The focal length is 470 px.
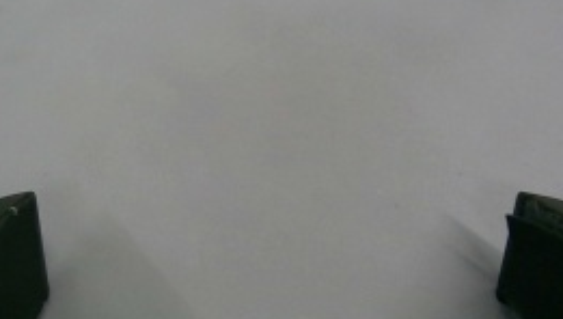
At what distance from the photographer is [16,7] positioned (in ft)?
0.414

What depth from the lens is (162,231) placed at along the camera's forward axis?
0.099 meters

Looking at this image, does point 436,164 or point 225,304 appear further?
point 436,164

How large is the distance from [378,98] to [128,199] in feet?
0.216

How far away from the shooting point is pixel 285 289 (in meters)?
0.096

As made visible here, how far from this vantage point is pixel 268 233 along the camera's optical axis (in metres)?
0.101

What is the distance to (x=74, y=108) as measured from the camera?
0.367 ft

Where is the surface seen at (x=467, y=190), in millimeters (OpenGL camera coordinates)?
(42, -7, -111)

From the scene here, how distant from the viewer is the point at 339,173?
0.110 metres

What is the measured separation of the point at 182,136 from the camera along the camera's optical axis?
0.363 ft

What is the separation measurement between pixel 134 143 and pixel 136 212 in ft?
0.058

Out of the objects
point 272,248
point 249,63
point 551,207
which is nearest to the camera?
point 551,207

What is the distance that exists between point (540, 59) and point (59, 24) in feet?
0.423

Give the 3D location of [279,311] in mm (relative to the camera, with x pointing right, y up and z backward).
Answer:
(-1, -31, -93)

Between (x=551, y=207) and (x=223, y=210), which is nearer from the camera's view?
(x=551, y=207)

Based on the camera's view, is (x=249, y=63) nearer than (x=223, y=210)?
No

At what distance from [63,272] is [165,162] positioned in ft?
0.107

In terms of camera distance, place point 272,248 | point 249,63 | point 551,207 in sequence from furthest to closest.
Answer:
1. point 249,63
2. point 272,248
3. point 551,207

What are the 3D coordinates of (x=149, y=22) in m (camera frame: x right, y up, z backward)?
(-0.036, 0.038, -0.127)

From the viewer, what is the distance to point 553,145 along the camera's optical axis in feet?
0.391

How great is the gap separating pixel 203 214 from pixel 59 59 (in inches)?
2.32

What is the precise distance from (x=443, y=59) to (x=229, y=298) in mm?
84

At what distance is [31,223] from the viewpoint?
0.075m
